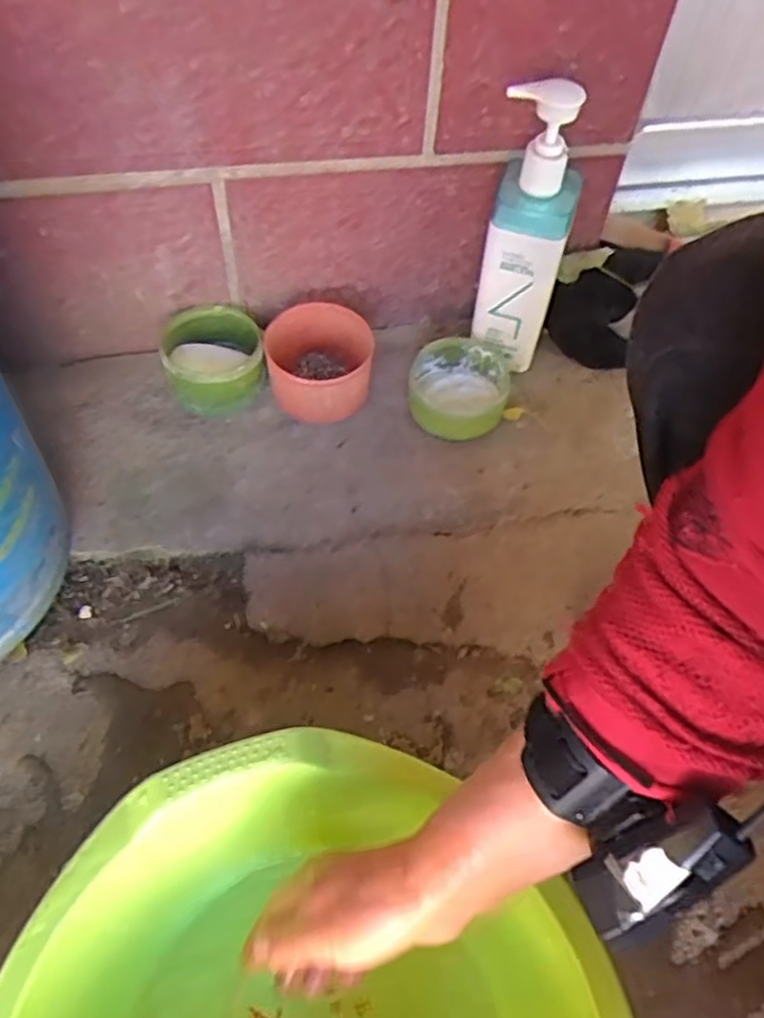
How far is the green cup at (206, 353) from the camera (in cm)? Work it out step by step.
Edges: (213, 304), (212, 415)
Actual size ≈ 11.4 cm
Size in the image = √((213 − 212)² + (415 − 304)²) = 111 px
Focal length ≈ 730 px
Distance from the camera = focal length × actual size / size in the image = 730 × 11.4 / 111 = 75.0 cm
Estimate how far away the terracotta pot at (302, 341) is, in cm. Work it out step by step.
Edges: (318, 301), (318, 424)
Actual size ≈ 12.4 cm
Size in the image = 424 − 301 = 123 px
Distance from the camera = focal length × actual size / size in the image = 730 × 12.4 / 123 = 73.6 cm
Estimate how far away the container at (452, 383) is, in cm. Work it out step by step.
Edges: (458, 337), (458, 441)
Actual size ≈ 10.8 cm
Size in the image = 441 − 337 = 104 px
Distance from the camera = focal length × actual size / size in the image = 730 × 10.8 / 104 = 75.8 cm
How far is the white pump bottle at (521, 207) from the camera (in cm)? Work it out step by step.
Edges: (558, 77), (513, 372)
Actual size ≈ 28.3 cm
Size in the image = √((558 − 513)² + (372 − 77)²) = 298 px
Distance from the camera = focal length × actual size / size in the image = 730 × 28.3 / 298 = 69.3 cm
